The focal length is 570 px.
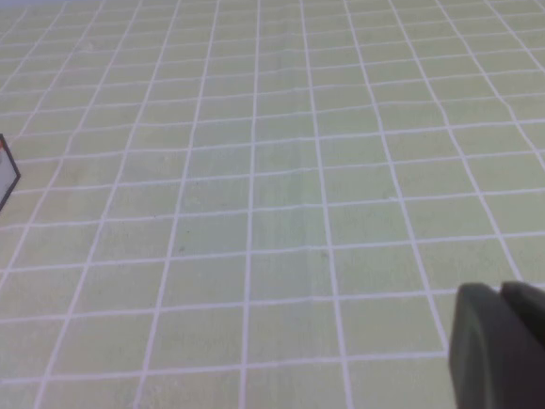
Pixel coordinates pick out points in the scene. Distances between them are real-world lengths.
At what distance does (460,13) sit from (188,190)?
387 millimetres

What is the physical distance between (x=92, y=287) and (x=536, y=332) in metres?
0.298

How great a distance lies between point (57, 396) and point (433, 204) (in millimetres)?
253

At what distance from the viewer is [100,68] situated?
597mm

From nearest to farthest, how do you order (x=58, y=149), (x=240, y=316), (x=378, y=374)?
(x=378, y=374) < (x=240, y=316) < (x=58, y=149)

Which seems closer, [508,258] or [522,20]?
[508,258]

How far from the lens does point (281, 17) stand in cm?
66.2

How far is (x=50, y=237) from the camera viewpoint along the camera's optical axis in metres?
0.389

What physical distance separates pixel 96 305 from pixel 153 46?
14.65 inches

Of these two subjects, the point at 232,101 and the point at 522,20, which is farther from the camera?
the point at 522,20

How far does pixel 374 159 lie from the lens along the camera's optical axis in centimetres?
42.6

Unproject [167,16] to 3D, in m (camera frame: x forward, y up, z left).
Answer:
(0.695, 0.224, 0.125)

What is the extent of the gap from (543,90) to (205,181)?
11.50 inches

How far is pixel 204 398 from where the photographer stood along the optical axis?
280mm

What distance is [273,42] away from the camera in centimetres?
60.8

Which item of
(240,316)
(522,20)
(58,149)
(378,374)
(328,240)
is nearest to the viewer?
(378,374)

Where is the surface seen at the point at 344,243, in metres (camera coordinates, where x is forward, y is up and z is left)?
(0.358, -0.024, -0.045)

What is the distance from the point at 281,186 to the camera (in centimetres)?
41.0

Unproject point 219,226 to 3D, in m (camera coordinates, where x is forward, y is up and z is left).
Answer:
(0.382, -0.015, 0.035)

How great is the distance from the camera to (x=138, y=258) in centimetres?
36.4

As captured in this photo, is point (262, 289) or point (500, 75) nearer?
point (262, 289)

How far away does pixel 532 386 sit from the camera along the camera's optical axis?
2.98 inches

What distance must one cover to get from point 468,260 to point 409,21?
0.366m
